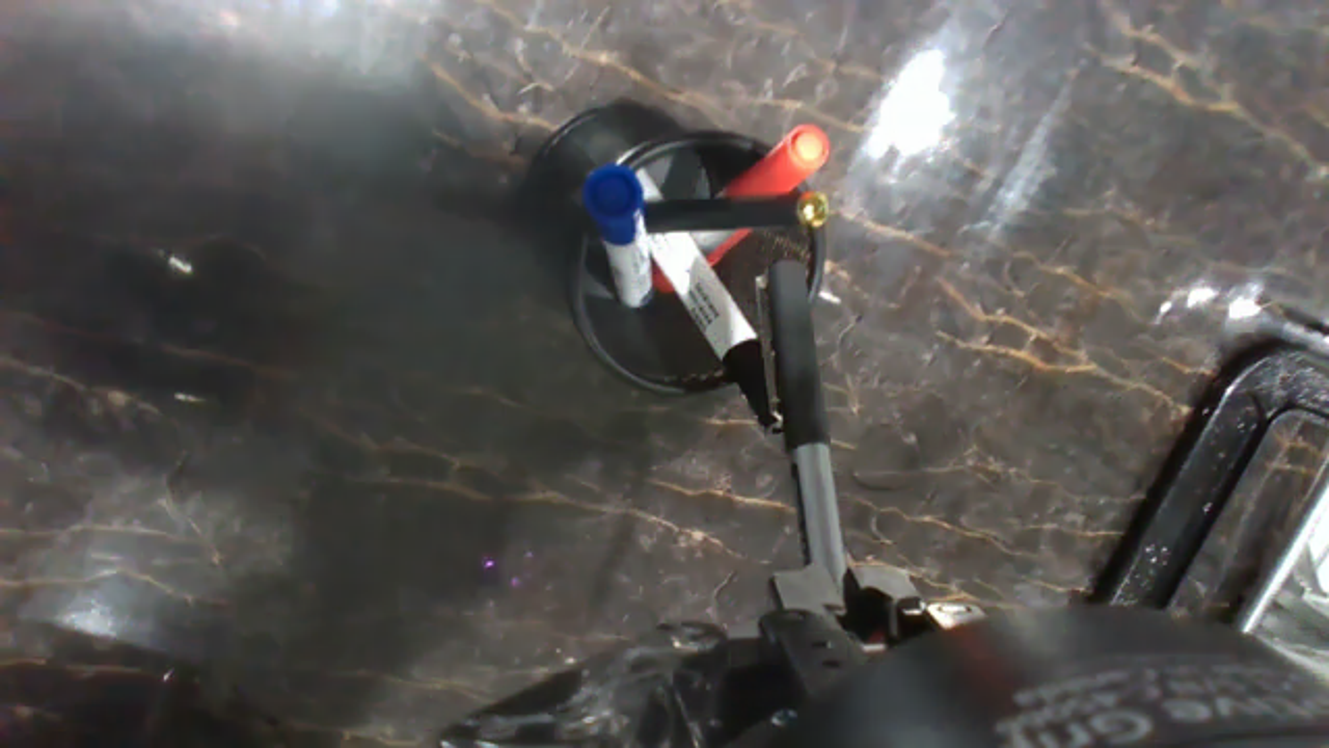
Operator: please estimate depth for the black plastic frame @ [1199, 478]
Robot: Approx. 55.8 centimeters
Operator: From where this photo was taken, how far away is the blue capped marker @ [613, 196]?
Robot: Approx. 25.6 centimeters
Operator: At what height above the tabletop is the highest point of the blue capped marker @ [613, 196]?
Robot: Approx. 13.2 centimeters
